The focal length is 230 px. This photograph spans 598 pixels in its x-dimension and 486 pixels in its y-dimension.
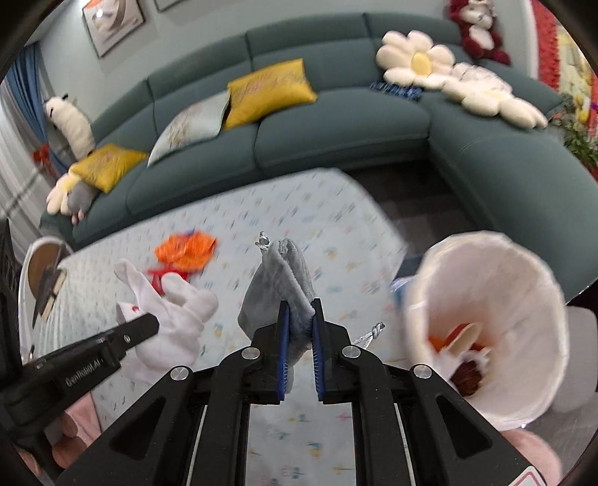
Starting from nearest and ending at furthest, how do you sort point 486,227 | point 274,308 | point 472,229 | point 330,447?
point 274,308, point 330,447, point 486,227, point 472,229

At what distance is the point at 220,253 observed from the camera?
37.8cm

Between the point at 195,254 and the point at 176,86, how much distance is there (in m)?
1.376

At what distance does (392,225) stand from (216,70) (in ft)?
4.308

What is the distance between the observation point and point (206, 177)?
2.706ft

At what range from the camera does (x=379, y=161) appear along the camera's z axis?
0.834 m

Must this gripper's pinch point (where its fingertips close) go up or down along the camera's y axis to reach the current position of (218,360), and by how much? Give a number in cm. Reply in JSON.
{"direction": "down", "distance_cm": 10.2}

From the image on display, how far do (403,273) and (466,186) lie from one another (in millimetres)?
357

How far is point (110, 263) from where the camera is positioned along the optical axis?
46.2 centimetres

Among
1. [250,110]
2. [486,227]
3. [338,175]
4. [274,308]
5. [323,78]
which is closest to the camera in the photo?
[274,308]

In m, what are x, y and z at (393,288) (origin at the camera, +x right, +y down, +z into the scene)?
(0.118, 0.047, 0.275)

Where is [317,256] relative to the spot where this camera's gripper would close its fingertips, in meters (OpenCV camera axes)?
(0.023, -0.029, 0.196)

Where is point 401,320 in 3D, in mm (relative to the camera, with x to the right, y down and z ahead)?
(116, 79, 240)

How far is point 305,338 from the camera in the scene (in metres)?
0.108

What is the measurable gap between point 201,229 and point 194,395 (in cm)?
41.3

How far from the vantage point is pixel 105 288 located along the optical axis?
0.408 metres

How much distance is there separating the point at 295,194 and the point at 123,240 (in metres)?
0.492

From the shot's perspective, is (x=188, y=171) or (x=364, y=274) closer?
(x=364, y=274)

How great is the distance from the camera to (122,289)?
15.24 inches

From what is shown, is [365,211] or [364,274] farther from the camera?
[365,211]

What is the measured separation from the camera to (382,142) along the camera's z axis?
74.4 cm

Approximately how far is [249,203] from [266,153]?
43.2cm

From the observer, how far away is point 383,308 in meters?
0.256

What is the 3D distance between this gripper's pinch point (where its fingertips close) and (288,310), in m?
0.024

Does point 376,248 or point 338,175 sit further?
point 338,175

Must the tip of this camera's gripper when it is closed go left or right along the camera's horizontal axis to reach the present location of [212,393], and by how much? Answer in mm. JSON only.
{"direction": "left", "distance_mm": 28}

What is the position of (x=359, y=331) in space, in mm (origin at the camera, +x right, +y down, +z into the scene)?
(67, 90, 247)
